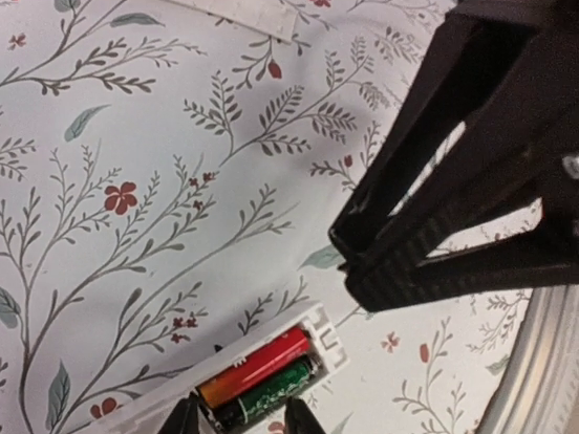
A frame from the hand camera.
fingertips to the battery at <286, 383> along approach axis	2 cm
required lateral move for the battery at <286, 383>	right
